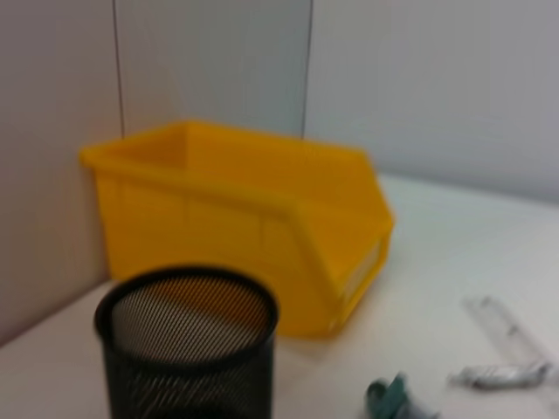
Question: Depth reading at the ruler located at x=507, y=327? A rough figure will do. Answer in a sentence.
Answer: The camera is 420 mm from the ruler located at x=507, y=327.

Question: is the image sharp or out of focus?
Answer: It's out of focus, with most of the scene looking soft and blurry.

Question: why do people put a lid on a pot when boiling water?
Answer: It traps heat so the water boils faster.

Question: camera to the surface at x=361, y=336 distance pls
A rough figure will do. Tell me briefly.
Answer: Around 402 mm.

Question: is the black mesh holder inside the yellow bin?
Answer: no, it's outside it

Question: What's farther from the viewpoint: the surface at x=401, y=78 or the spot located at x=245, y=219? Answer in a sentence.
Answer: The surface at x=401, y=78 is further away.

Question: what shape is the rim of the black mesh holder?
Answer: round

